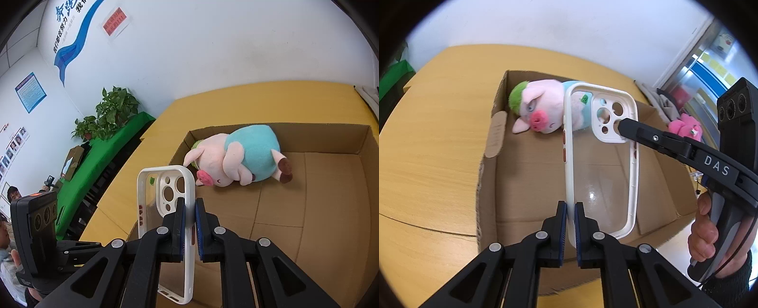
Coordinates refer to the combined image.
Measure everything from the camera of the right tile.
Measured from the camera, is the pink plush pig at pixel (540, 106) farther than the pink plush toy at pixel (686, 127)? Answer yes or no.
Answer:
no
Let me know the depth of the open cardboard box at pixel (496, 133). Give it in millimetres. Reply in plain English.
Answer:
I'd say 156 millimetres.
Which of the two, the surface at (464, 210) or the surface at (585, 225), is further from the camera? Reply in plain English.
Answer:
The surface at (464, 210) is the more distant one.
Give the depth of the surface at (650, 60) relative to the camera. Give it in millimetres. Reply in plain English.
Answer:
Looks like 693 millimetres.
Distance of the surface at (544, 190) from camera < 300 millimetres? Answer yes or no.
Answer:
yes
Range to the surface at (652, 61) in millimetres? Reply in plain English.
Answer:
The camera is 697 millimetres from the surface at (652, 61).
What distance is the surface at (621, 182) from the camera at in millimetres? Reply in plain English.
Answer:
The camera is 279 millimetres from the surface at (621, 182).
